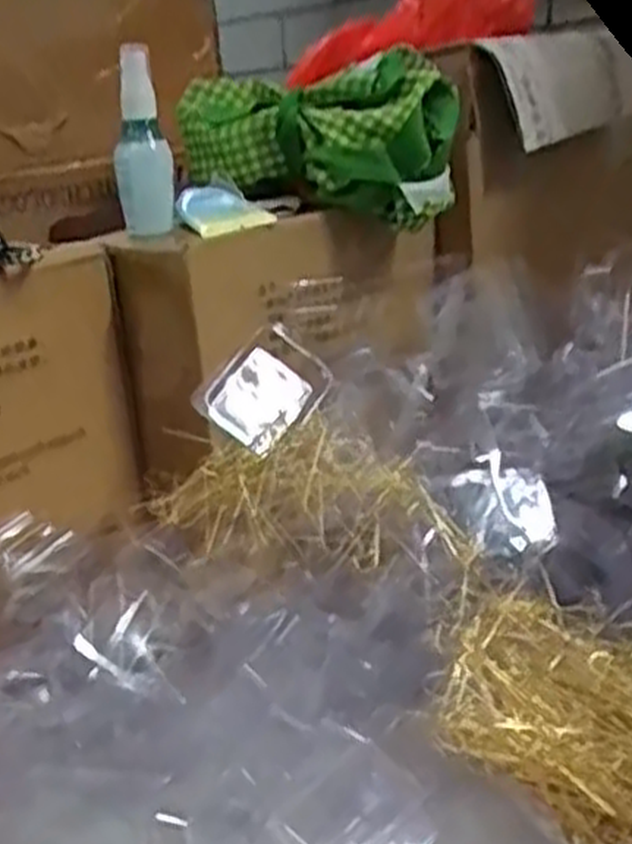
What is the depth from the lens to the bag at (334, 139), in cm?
71.6
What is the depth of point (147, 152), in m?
0.640
